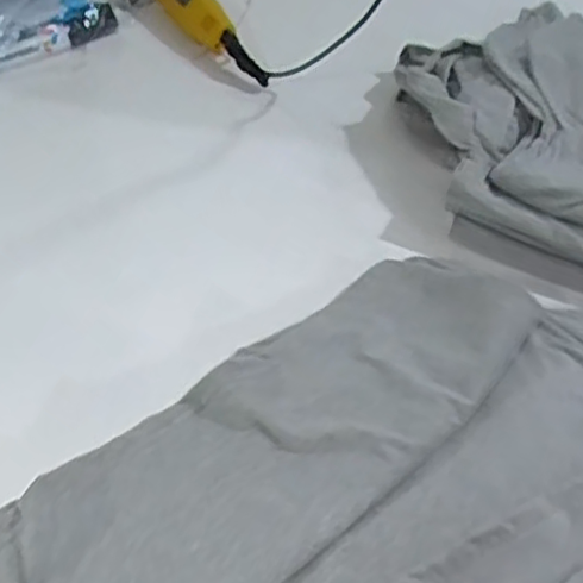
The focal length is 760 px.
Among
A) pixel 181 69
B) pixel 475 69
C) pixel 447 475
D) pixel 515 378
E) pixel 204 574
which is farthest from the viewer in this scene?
pixel 181 69

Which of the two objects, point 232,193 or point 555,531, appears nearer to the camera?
point 555,531

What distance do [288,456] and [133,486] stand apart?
0.402 ft

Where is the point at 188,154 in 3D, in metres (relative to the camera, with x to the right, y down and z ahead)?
(-0.123, -0.164, 0.907)

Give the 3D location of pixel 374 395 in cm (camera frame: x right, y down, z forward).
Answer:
(7.0, 8.8, 63.9)

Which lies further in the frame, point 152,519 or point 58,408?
point 58,408

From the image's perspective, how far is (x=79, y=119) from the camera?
96.5 centimetres

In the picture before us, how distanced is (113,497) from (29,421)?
0.166 meters

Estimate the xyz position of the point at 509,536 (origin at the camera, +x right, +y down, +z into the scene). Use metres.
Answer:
(0.164, 0.184, 0.569)

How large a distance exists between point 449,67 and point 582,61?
15.8 centimetres

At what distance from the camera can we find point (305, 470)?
0.592 m

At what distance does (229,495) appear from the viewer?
581 mm

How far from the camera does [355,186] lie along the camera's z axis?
883 mm

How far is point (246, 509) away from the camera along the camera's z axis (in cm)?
57.4

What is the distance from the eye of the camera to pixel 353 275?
824mm

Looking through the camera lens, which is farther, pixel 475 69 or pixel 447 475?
pixel 475 69

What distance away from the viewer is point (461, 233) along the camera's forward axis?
81.3 centimetres

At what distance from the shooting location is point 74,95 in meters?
0.997

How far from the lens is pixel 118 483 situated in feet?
1.884

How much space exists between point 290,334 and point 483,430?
190 mm

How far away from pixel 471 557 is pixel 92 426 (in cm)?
35.6

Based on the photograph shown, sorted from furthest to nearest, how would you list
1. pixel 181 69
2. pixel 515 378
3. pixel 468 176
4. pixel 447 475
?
1. pixel 181 69
2. pixel 468 176
3. pixel 515 378
4. pixel 447 475

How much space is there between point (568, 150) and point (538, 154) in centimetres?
3.3
